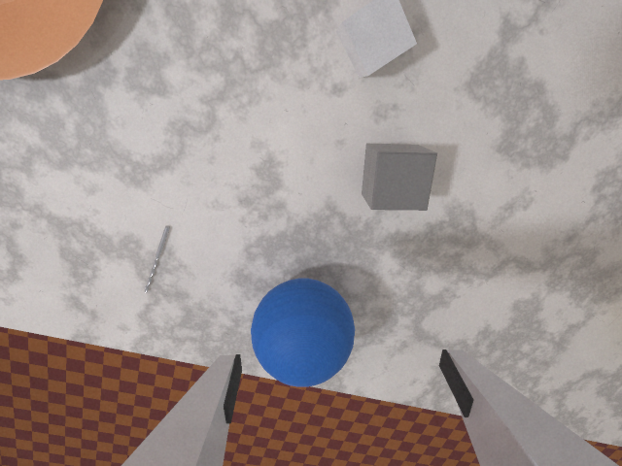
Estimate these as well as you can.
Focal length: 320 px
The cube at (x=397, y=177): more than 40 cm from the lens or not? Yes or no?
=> no
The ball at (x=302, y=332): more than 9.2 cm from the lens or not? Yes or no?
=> yes
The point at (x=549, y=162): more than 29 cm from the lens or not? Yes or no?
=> no
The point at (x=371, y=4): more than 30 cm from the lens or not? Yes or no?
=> no
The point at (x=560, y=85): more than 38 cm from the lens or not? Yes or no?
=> no
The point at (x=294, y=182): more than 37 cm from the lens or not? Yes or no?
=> no
